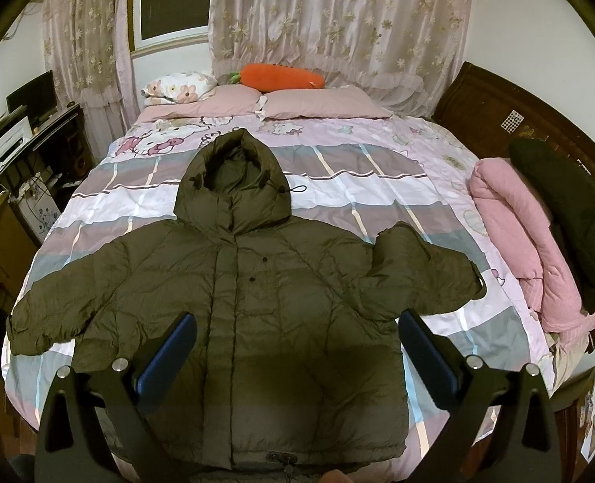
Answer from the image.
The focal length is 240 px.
Looking through the camera, point (385,232) is about 19 inches away.
The estimated depth of point (222,409) from the camera is 11 inches.
Looking through the camera, point (214,422) is about 10 inches away.
Point (242,182) appears at a camera distance of 25 inches.
In terms of distance to the camera, between point (499,324) and point (277,387) the larger belongs to point (499,324).
Point (209,441) sits 9 inches from the camera.
